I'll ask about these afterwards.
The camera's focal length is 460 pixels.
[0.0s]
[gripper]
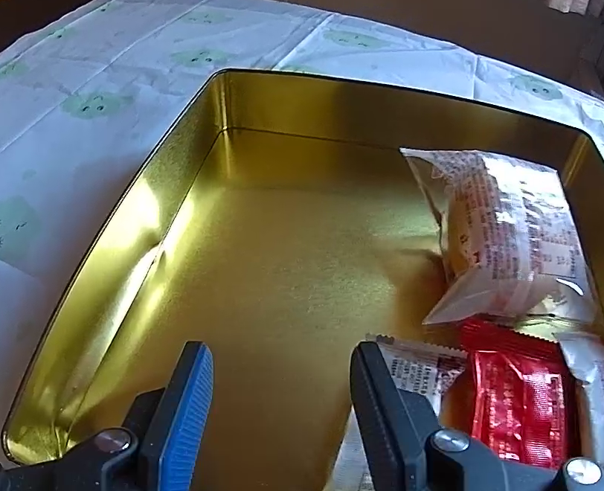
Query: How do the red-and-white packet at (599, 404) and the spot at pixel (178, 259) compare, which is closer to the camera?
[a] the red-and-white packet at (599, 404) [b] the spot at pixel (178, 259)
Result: a
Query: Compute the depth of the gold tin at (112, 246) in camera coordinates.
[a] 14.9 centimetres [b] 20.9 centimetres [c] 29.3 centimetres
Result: b
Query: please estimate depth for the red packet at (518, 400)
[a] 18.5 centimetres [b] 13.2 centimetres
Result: a
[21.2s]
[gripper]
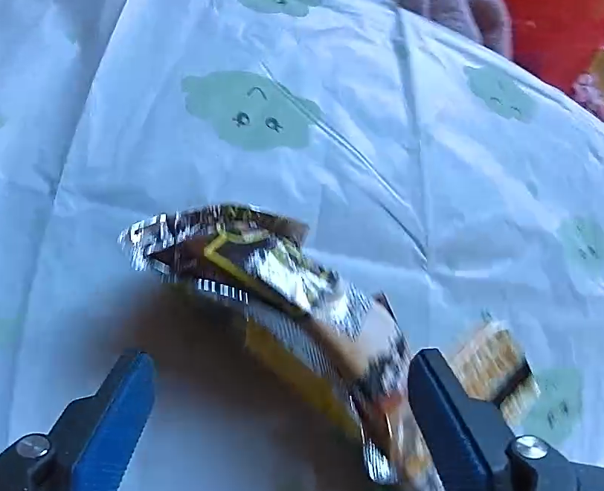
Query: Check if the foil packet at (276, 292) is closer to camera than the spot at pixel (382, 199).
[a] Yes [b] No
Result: a
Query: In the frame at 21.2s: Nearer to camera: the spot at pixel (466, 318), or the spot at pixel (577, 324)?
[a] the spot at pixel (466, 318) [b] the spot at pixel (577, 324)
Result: a
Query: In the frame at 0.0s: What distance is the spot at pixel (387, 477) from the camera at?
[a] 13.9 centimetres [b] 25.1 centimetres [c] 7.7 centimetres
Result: c
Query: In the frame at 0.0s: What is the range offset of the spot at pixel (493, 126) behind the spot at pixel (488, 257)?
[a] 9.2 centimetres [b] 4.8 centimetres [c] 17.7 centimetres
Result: a
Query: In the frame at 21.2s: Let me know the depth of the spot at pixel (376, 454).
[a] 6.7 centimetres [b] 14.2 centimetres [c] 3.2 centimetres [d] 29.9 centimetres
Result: b
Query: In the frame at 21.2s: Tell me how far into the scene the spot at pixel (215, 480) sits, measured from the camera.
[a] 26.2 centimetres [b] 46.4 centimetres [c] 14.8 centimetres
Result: c
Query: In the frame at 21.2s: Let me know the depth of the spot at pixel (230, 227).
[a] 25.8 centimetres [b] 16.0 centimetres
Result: b
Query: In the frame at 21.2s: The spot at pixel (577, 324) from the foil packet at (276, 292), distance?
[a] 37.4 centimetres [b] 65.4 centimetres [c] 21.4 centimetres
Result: c
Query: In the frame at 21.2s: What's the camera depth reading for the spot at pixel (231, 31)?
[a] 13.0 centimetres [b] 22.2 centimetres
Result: b
